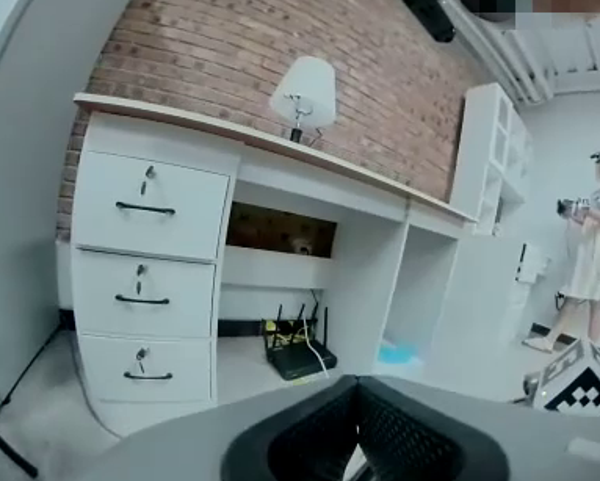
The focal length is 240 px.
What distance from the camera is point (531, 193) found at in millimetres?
1718

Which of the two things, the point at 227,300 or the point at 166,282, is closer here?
the point at 166,282

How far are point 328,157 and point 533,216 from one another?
255.6cm

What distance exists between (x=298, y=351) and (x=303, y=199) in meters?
0.64

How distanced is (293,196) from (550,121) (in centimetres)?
301.2

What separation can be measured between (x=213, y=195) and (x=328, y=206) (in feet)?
2.11

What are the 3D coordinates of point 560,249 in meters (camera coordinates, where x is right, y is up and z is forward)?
(2.423, -0.033, 1.403)

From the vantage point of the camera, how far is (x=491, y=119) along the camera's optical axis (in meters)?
1.23

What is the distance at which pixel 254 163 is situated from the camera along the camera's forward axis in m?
0.53

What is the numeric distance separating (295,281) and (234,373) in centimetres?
45.2

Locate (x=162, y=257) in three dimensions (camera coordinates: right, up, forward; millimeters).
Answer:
(-286, -31, 477)

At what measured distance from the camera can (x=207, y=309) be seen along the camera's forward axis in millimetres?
526

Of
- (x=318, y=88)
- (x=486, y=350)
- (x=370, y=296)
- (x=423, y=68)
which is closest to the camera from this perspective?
(x=318, y=88)

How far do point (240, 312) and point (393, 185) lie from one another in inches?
33.55

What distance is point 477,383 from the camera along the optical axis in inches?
30.91

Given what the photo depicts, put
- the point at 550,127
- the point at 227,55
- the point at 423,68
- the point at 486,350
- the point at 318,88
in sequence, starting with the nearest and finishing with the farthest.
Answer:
the point at 318,88 < the point at 227,55 < the point at 486,350 < the point at 423,68 < the point at 550,127

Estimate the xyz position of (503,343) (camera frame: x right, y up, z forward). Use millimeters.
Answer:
(1307, -678, 1091)

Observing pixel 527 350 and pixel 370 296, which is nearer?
pixel 370 296

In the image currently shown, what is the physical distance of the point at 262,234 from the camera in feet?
3.65

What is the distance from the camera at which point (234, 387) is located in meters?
0.73

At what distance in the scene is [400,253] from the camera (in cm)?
69.6

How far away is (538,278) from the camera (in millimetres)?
1515

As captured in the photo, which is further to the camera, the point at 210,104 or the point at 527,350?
the point at 527,350
